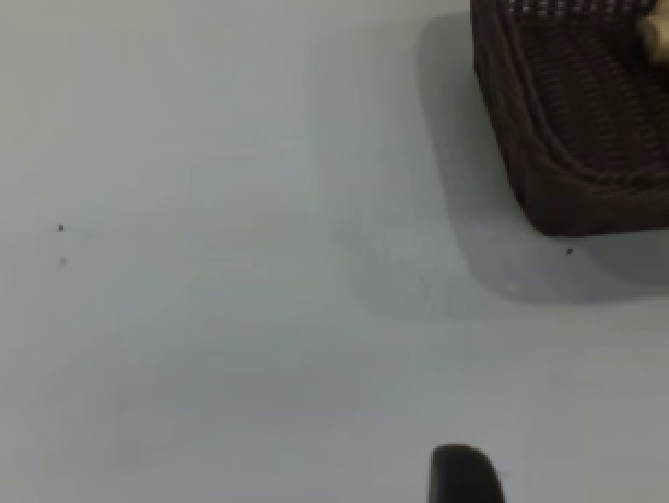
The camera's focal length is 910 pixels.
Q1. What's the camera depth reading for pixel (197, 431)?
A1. 43.5 centimeters

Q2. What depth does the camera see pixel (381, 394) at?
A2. 44.7 centimeters

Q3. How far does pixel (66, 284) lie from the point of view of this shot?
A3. 47.3 centimeters

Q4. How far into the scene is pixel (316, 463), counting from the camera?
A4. 42.8 centimeters

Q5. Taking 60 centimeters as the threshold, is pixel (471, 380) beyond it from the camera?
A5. no

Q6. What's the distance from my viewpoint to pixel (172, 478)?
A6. 42.2 centimeters

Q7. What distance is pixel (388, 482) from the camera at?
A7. 42.5 centimeters

